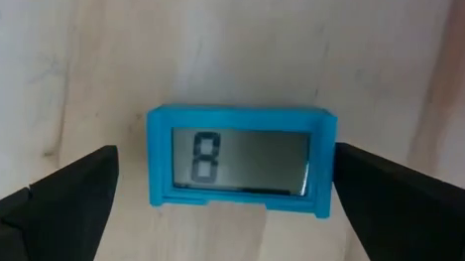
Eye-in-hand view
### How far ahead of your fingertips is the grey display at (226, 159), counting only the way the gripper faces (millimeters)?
7 mm

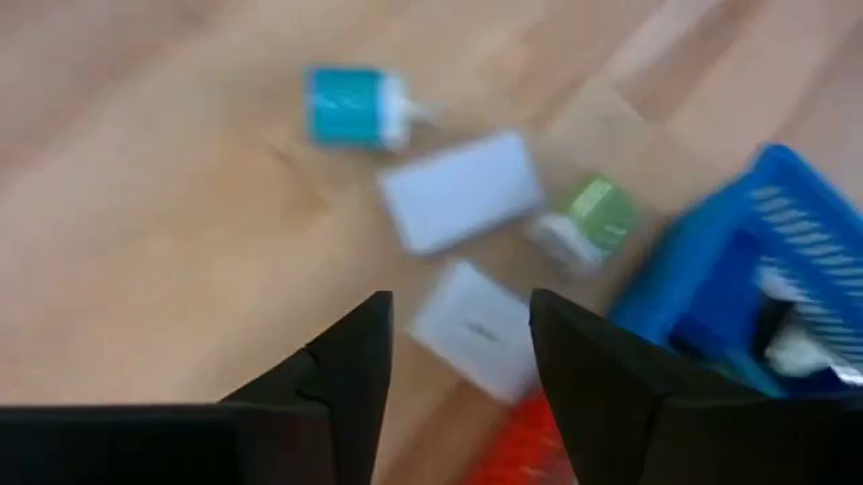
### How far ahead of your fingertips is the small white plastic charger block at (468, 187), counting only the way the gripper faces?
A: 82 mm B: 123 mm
A

